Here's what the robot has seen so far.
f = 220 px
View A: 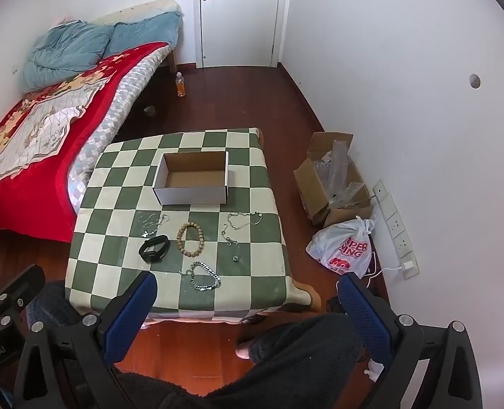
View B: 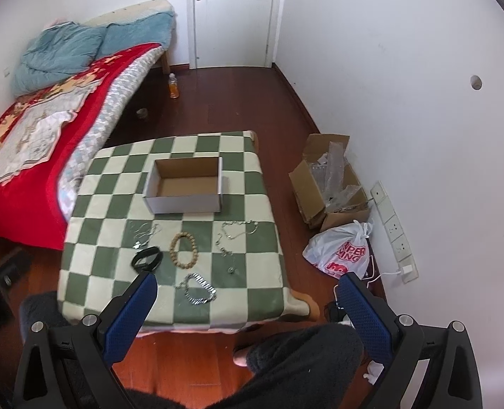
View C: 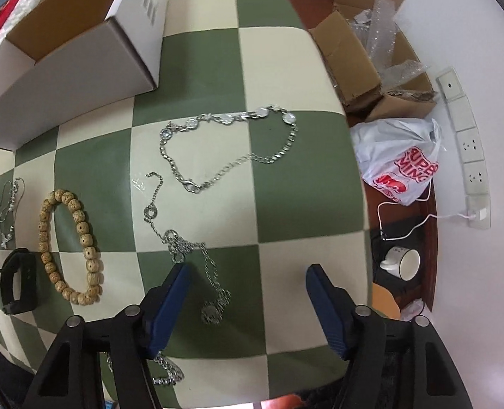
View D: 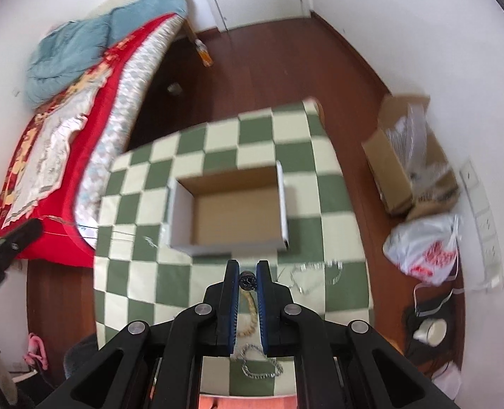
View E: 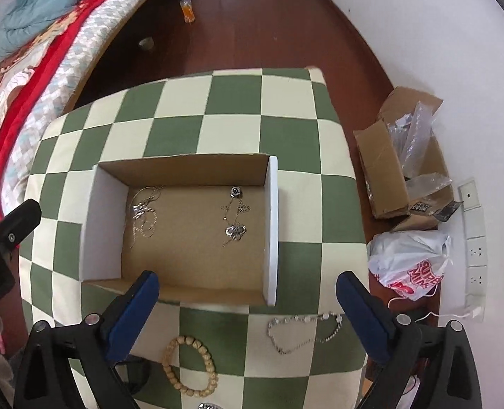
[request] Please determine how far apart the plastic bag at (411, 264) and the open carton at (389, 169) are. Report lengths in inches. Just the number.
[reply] 11.3
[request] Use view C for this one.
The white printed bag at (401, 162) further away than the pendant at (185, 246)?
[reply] Yep.
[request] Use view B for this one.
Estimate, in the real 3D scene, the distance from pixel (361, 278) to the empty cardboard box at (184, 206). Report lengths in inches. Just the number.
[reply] 31.3
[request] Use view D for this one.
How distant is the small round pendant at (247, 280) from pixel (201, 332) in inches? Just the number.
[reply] 2.4
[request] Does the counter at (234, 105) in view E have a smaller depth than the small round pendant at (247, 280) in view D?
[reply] Nope.
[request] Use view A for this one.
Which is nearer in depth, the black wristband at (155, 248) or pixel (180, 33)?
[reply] black wristband at (155, 248)
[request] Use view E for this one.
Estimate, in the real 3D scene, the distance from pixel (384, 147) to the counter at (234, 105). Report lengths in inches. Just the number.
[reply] 20.3
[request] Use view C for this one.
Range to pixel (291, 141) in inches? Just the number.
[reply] 5.1
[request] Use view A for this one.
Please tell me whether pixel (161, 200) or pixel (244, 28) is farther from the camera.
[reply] pixel (244, 28)
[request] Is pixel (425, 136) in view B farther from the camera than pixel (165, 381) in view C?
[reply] Yep.
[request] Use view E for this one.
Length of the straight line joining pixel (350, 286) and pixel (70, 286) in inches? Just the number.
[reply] 13.2
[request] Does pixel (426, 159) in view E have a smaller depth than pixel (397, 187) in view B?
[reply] Yep.
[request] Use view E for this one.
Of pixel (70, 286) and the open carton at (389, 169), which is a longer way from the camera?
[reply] open carton at (389, 169)
